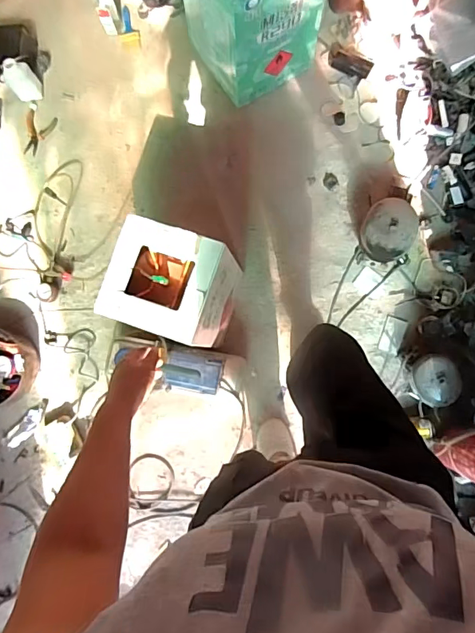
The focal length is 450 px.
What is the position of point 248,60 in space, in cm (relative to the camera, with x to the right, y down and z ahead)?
(3.4, -76.5, 133.2)

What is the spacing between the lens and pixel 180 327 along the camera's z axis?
1.025 meters

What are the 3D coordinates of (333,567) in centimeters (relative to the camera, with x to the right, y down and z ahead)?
(5.5, 14.4, 26.3)

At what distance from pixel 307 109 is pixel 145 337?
0.919 meters

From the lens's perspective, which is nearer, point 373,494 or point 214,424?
point 373,494

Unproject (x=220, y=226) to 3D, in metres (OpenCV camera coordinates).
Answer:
(-0.056, -0.293, 1.469)

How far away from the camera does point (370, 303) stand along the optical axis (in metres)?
1.413

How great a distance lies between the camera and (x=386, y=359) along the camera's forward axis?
1.381m

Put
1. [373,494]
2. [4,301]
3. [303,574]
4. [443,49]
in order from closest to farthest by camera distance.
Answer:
1. [303,574]
2. [373,494]
3. [443,49]
4. [4,301]

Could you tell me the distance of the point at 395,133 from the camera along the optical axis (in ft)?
4.716

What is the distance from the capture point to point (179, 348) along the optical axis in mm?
1314

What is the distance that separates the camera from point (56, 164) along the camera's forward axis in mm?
1558

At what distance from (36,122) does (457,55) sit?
4.540ft

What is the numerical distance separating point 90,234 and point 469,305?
123.1cm

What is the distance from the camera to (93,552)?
411 mm

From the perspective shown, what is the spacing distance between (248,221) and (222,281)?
15.81 inches

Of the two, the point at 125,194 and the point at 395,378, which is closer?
the point at 395,378

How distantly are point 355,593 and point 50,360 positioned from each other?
139.1cm

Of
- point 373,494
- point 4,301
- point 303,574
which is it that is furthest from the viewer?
point 4,301

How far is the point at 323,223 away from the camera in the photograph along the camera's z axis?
57.34 inches

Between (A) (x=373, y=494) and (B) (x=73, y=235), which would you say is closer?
(A) (x=373, y=494)

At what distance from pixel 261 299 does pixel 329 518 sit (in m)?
1.137

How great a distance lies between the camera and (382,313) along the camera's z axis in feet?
4.635
